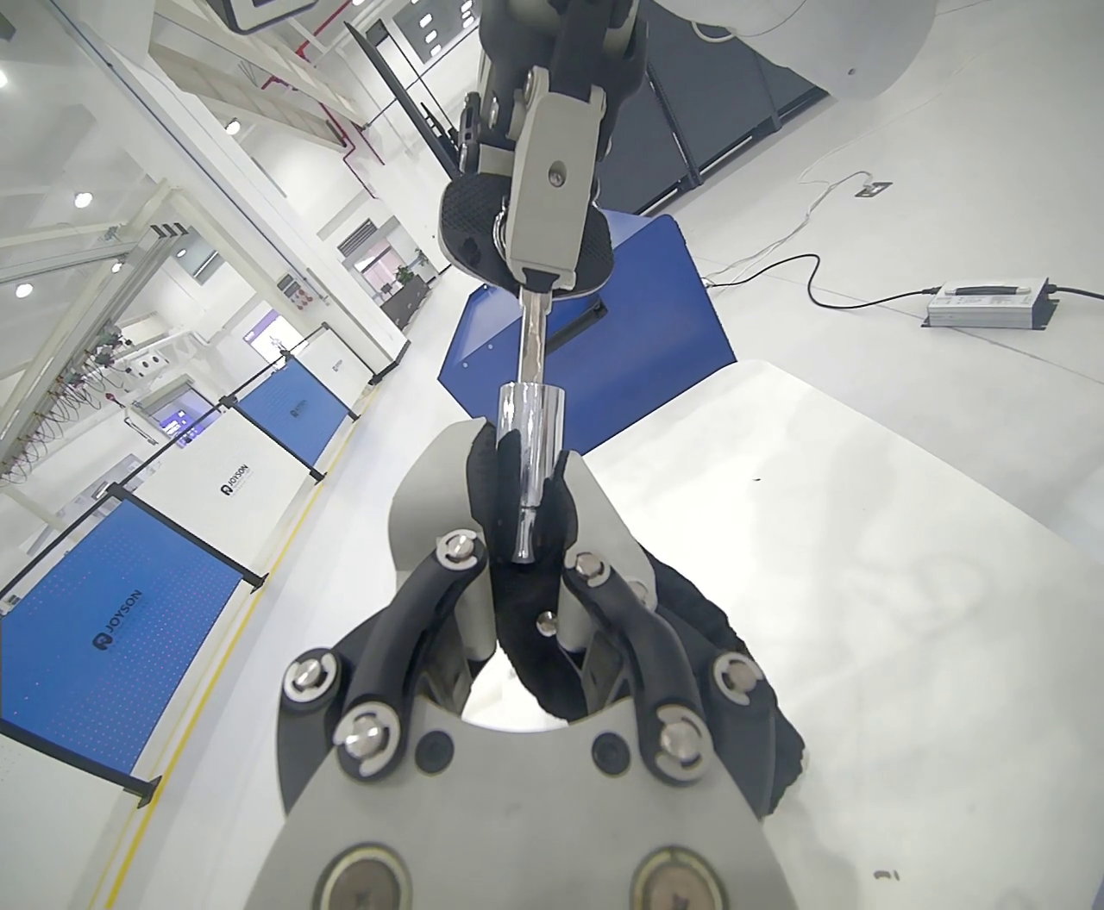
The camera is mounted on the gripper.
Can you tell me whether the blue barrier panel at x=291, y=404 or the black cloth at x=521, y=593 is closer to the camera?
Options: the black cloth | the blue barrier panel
the black cloth
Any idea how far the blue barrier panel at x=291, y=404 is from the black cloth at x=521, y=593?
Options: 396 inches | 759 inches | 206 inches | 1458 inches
206 inches
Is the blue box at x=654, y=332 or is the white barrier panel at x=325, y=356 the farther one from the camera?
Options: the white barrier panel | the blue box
the white barrier panel
